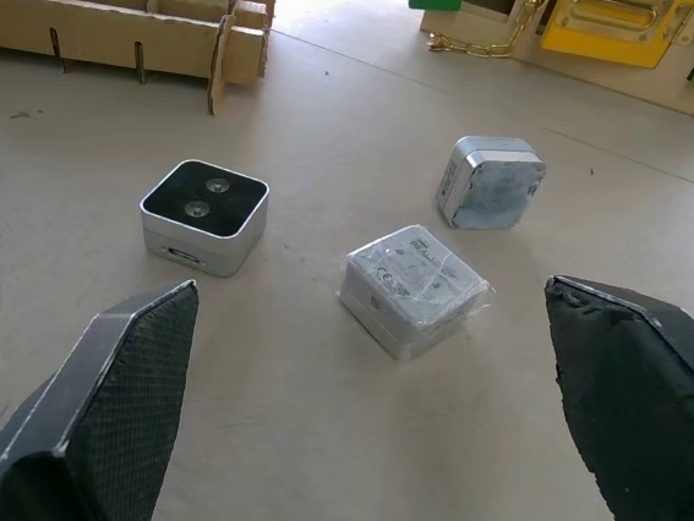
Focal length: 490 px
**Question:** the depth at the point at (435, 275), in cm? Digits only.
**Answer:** 19.2

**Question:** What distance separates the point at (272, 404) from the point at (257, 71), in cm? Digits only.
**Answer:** 21.8

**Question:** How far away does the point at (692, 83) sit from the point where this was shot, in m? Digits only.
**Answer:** 0.444

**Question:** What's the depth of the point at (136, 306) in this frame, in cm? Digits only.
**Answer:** 7.8

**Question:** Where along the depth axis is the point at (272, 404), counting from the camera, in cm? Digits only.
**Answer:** 15.8

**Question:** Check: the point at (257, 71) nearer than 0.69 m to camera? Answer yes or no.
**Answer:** yes

